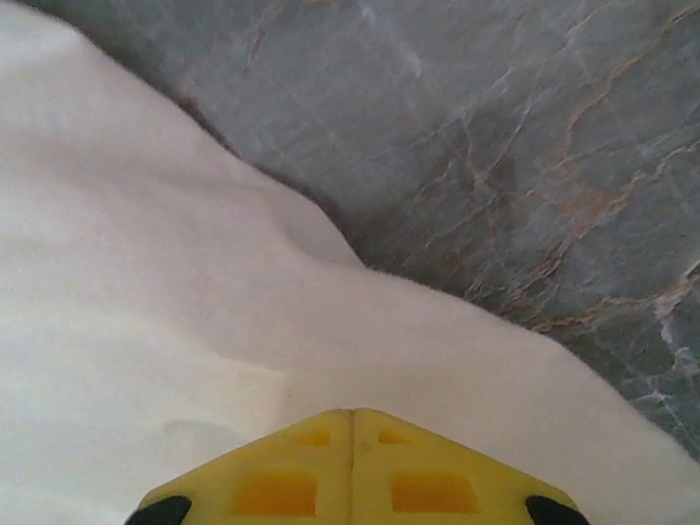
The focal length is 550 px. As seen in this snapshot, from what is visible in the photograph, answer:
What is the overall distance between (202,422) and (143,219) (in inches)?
1.94

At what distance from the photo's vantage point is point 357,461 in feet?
0.24

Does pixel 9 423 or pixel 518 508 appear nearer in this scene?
pixel 518 508

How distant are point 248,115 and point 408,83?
3.8cm

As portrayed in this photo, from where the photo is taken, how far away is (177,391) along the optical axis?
5.13 inches

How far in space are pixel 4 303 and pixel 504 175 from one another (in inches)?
4.73

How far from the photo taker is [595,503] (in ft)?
0.39

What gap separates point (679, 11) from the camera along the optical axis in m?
0.11

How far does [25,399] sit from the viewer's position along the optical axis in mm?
139

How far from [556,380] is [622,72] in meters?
0.07

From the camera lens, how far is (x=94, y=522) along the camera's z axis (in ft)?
0.48

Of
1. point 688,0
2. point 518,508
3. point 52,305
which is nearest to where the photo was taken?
point 518,508

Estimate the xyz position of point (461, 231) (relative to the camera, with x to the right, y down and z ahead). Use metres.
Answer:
(0.025, -0.007, 0.124)

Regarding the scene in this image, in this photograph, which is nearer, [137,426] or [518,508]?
[518,508]

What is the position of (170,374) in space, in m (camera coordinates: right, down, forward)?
(-0.042, 0.026, 0.129)

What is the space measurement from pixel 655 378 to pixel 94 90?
143 mm

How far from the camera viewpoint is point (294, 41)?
122 mm

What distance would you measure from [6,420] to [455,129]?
5.24 inches

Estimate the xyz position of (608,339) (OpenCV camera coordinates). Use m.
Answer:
(0.058, 0.017, 0.122)

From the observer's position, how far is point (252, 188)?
0.13 metres

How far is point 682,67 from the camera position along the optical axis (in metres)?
0.11

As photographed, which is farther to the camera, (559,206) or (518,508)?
(559,206)

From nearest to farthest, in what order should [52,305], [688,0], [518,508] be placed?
[518,508] → [688,0] → [52,305]
